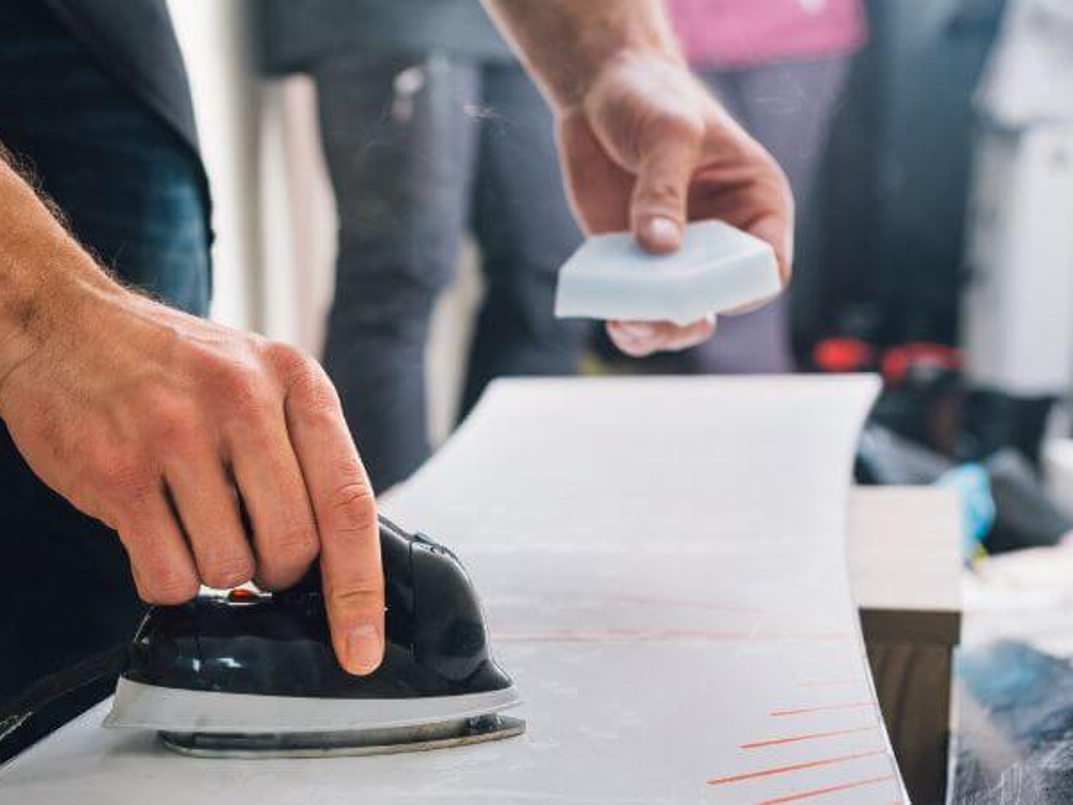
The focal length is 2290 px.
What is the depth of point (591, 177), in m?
1.251
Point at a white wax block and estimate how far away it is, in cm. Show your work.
Pixel: (667, 276)
Edges: (558, 288), (775, 265)
Size in the image = sqrt((775 - 558)**2 + (288 - 265)**2) = 218 px
Physical size ~ 10.1 cm
Distance = focal length * physical size / size in the image = 2290 * 10.1 / 218 = 106.1 cm
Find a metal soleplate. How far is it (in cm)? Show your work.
Pixel: (287, 712)
Edges: (104, 720), (519, 702)
Size in the image = sqrt((519 - 104)**2 + (720 - 702)**2) = 415 px
Physical size ~ 14.3 cm
Distance = focal length * physical size / size in the image = 2290 * 14.3 / 415 = 78.9 cm
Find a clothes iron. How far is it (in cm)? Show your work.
Pixel: (301, 677)
Edges: (118, 687), (487, 655)
Size in the image = sqrt((487 - 118)**2 + (687 - 655)**2) = 370 px
Physical size ~ 12.8 cm
Distance = focal length * physical size / size in the image = 2290 * 12.8 / 370 = 79.2 cm
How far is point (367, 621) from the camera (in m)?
0.774
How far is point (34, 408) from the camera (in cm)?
77.6
